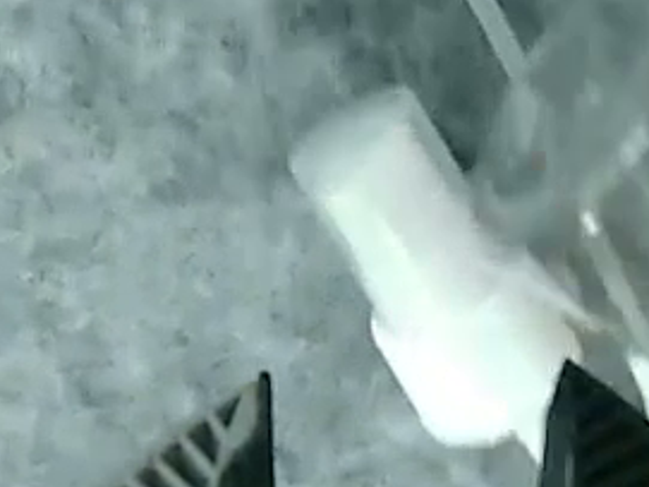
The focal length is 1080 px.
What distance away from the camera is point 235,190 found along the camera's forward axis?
5.52 inches

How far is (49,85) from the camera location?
13.7 centimetres

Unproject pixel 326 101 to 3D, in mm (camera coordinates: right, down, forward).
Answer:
(0, -18, 135)

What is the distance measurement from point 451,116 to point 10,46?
0.055 meters

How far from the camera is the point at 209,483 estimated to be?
0.370 feet

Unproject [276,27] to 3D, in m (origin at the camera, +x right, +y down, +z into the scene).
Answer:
(-0.006, -0.026, 0.133)

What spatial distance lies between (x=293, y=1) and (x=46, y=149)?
0.121 feet

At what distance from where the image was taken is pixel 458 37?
0.131m

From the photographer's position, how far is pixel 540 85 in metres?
0.130

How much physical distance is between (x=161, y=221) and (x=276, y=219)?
1.5 cm

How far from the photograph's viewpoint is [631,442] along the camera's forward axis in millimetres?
111

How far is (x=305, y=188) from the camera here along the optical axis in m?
0.137

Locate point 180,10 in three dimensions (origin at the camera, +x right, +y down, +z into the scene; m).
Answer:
(-0.017, -0.028, 0.133)

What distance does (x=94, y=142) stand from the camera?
0.140 metres

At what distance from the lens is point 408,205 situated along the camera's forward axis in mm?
126
